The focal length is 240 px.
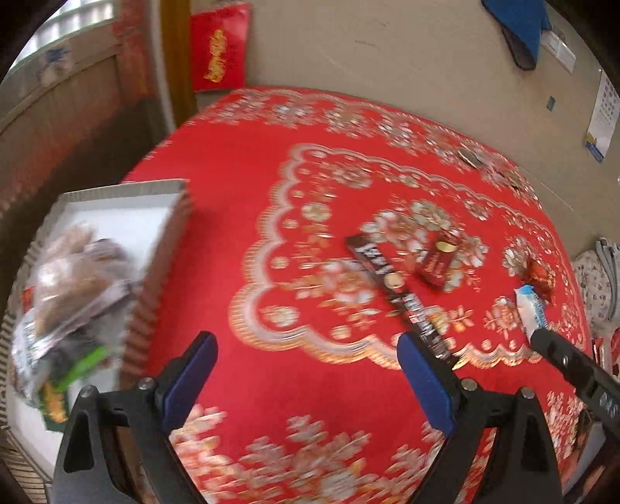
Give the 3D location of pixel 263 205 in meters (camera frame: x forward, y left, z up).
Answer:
(0.234, 0.044, 0.062)

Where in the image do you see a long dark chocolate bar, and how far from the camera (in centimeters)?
[395, 291], 18.5 centimeters

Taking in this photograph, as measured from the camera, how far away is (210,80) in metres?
0.455

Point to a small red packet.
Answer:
(438, 264)

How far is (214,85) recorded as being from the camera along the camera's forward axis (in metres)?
0.466

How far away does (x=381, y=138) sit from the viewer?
350 millimetres

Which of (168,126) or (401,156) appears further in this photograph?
(168,126)

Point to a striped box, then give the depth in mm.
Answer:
[116,202], 202 mm

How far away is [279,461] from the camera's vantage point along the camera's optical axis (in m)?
0.118

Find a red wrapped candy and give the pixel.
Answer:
[539,273]

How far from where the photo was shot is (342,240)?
0.219 m

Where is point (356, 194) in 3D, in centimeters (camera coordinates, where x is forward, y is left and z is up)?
(25.7, -5.7, 8.2)

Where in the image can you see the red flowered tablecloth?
(248,217)

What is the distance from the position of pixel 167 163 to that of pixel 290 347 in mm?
289

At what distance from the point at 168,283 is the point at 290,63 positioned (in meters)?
0.581

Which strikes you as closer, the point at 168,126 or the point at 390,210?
the point at 390,210

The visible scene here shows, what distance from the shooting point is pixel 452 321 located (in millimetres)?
186

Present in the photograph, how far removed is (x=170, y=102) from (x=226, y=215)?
0.538 m

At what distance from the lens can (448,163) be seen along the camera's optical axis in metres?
0.344

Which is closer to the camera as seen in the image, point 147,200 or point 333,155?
point 147,200

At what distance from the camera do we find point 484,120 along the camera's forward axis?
0.418 metres

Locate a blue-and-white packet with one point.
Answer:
[531, 310]

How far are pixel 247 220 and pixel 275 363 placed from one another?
135 millimetres
